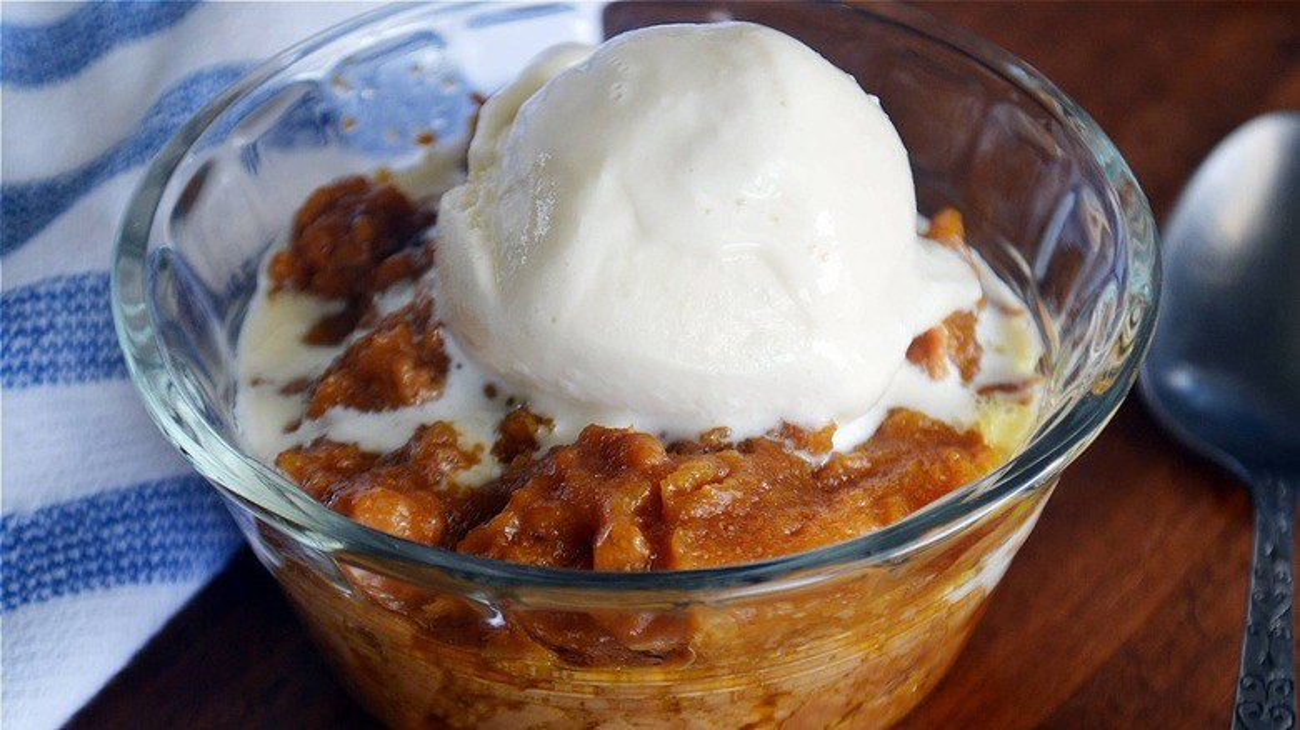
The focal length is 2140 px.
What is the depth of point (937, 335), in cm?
25.1
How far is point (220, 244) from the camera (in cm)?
26.9
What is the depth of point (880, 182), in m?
0.241
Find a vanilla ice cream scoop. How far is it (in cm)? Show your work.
Pixel: (690, 239)
Opposite edges: (440, 219), (970, 269)
Apparent span = sqrt((970 - 440)^2 + (269 - 219)^2) = 532 px
Actual span: about 5.8 cm
Distance = focal length * actual span / apparent span = 2140 * 5.8 / 532 = 23.3 cm
